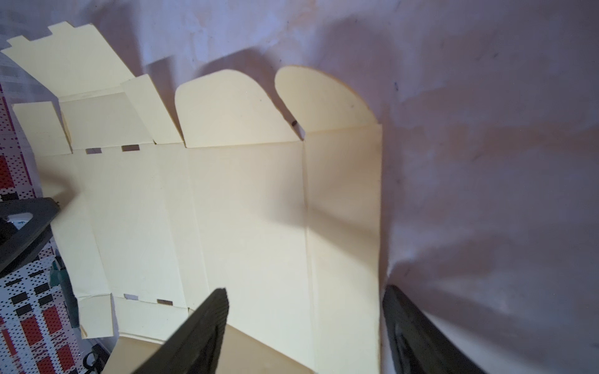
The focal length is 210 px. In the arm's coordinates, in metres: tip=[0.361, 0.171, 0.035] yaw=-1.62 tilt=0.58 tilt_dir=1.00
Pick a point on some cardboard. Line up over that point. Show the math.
Cardboard: at (246, 209)
Spot straight below the gripper: (322, 274)
Gap right in the image ≈ -0.050 m
Gap up in the image ≈ 0.027 m
Image right, in the arm's axes = (cos(yaw), sin(yaw)) = (cos(-1.62), sin(-1.62)) = (-0.049, -0.999)
Image up, in the arm's axes = (-sin(yaw), cos(yaw)) = (0.999, -0.049)
Move = gap right × image right + gap up × image up = -0.050 × (-0.049, -0.999) + 0.027 × (0.999, -0.049) = (0.029, 0.049) m
Goal = tip + move = (0.361, 0.171) + (0.029, 0.049) = (0.390, 0.220) m
Distance to move = √(0.029² + 0.049²) = 0.057 m
Lined up to begin with (within 0.02 m)? 0.057 ≥ 0.02, so no
